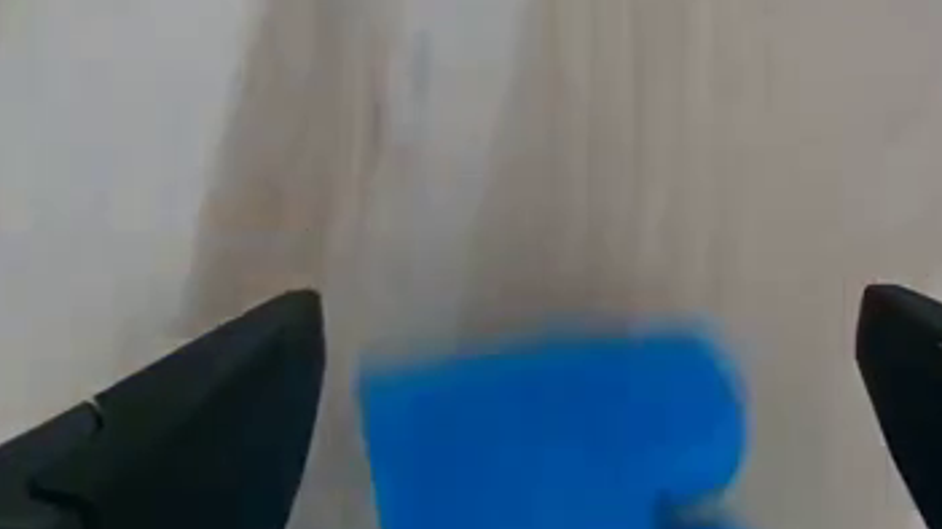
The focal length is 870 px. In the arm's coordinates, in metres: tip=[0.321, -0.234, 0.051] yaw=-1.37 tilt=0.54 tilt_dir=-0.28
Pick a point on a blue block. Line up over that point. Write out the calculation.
Blue block: pixel (554, 476)
Where the gripper would land: (485, 303)
Offset right in the picture ~ 0.002 m
Offset up in the picture ~ -0.024 m
Picture right, in the arm's axes = (cos(yaw), sin(yaw)) = (cos(-1.37), sin(-1.37)) = (0.199, -0.980)
Picture up, in the arm's axes = (-sin(yaw), cos(yaw)) = (0.980, 0.199)
Move = offset right * picture right + offset up * picture up = 0.002 * (0.199, -0.980) + (-0.024) * (0.980, 0.199) = (-0.023, -0.007) m
Target = tip + move = (0.321, -0.234) + (-0.023, -0.007) = (0.298, -0.241) m
Length of the move = sqrt((-0.023)**2 + (-0.007)**2) = 0.024 m
Lined up to begin with (within 0.02 m)? 0.024 >= 0.02, so no
